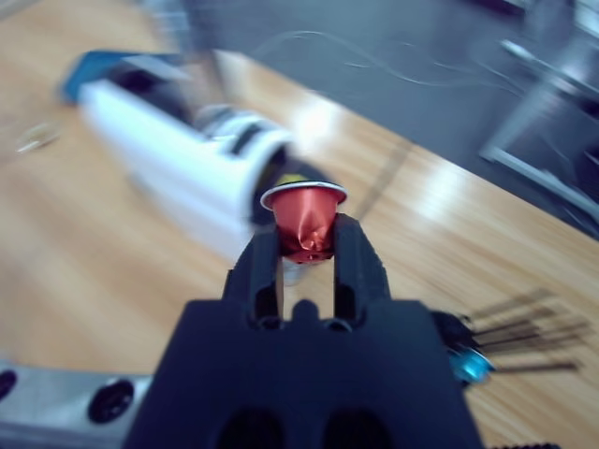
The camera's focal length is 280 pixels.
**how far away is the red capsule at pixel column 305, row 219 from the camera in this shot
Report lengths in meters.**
0.11 m

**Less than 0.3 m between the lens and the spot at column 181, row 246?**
no

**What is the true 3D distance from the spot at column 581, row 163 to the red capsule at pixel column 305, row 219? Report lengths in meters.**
2.41 m

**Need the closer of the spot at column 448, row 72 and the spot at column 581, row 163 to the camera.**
the spot at column 581, row 163

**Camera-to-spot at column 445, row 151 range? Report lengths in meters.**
1.65 m

